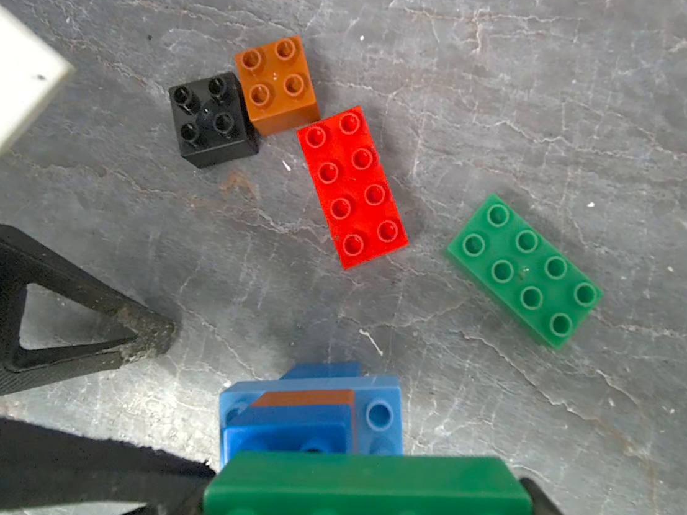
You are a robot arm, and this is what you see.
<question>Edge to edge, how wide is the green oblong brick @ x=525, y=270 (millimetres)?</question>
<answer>about 33 mm</answer>
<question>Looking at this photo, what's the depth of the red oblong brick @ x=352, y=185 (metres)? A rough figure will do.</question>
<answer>about 0.19 m</answer>
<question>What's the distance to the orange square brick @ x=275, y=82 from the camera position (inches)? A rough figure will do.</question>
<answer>about 8 in</answer>
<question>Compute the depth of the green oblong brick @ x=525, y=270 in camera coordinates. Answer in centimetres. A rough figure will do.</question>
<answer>about 18 cm</answer>
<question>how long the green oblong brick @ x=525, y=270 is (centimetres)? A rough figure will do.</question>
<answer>about 6 cm</answer>
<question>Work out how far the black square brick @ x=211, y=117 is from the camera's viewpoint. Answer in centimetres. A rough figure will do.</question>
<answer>about 19 cm</answer>
